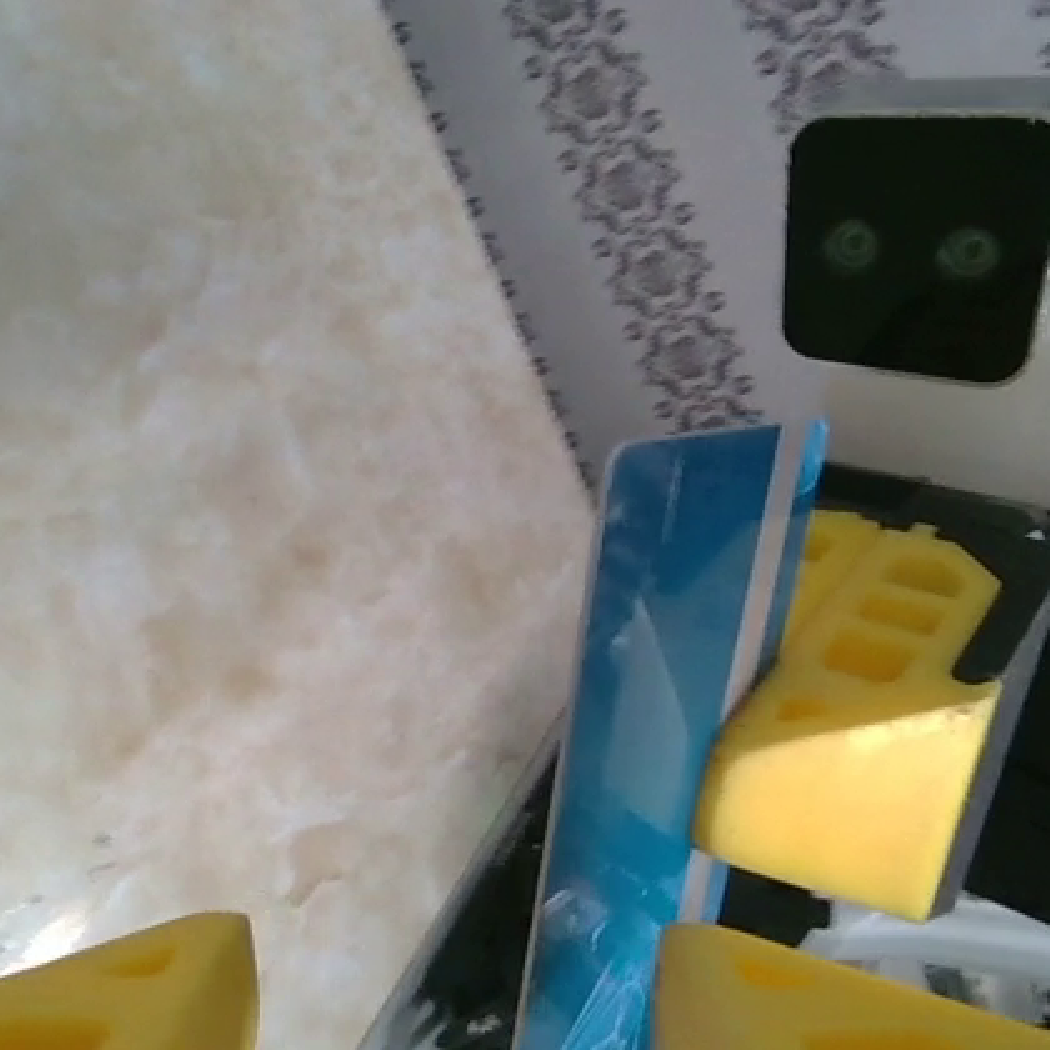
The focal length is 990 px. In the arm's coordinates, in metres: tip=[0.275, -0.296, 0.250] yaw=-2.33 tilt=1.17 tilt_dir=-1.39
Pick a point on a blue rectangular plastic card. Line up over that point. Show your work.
Blue rectangular plastic card: at (706, 511)
Where the gripper would land: (456, 967)
Offset right in the image ≈ 0.002 m
Offset up in the image ≈ 0.042 m
Image right, in the arm's axes = (cos(yaw), sin(yaw)) = (cos(-2.33), sin(-2.33)) = (-0.688, -0.725)
Image up, in the arm's axes = (-sin(yaw), cos(yaw)) = (0.725, -0.688)
Move = offset right * image right + offset up * image up = 0.002 * (-0.688, -0.725) + 0.042 * (0.725, -0.688) = (0.029, -0.030) m
Target = tip + move = (0.275, -0.296) + (0.029, -0.030) = (0.304, -0.326) m
Length of the move = sqrt(0.029^2 + (-0.030)^2) = 0.042 m
Lined up before moving (within 0.02 m)? 0.042 >= 0.02, so no
